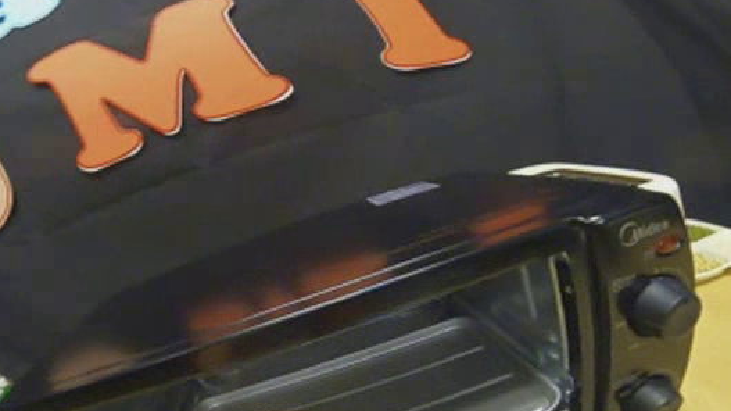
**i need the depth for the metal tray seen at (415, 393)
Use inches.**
Approximately 10.2 inches

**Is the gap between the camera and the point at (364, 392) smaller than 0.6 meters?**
Yes

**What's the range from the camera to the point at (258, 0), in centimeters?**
Approximately 64.8 centimeters

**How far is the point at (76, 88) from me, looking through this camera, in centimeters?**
Approximately 62.1 centimeters

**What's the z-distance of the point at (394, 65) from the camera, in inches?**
Approximately 27.9 inches

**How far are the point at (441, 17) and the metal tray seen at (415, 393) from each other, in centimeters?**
Approximately 68.1 centimeters

